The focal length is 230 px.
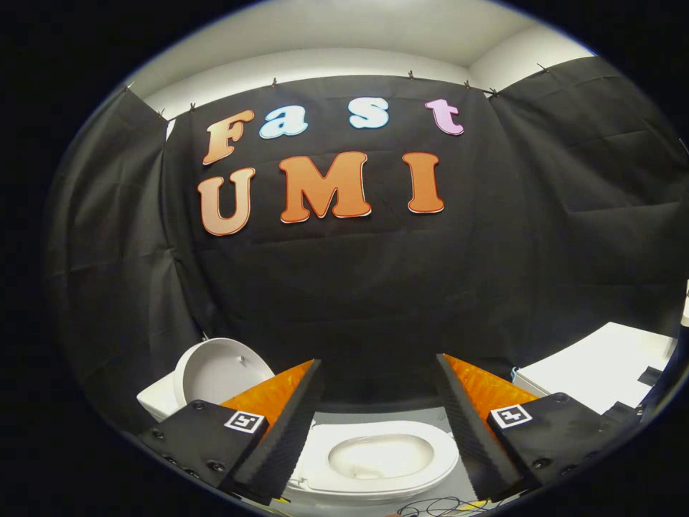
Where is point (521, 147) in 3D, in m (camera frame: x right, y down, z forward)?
(0.919, -0.714, 0.825)

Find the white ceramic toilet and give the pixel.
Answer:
[373, 459]

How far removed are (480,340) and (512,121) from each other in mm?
1436

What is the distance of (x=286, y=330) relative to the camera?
3.536 feet

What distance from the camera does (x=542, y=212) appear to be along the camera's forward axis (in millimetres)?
835

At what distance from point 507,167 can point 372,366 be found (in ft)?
4.622

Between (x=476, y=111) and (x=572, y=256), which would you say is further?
(x=476, y=111)

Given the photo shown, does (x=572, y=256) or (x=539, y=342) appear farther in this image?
(x=539, y=342)

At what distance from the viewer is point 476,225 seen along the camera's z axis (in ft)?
3.189

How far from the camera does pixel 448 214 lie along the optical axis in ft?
3.230

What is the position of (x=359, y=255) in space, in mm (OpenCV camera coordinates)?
(67, -16, 1015)

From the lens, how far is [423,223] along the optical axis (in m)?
0.994

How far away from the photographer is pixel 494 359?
0.972 metres

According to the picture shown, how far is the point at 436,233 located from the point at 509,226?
1.319 feet

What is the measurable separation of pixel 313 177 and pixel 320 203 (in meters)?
0.147

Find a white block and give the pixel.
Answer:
[157, 398]

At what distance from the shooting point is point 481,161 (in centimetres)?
94.2

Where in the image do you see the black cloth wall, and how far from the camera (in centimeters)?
(373, 302), 103.1 centimeters

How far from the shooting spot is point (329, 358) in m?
1.084
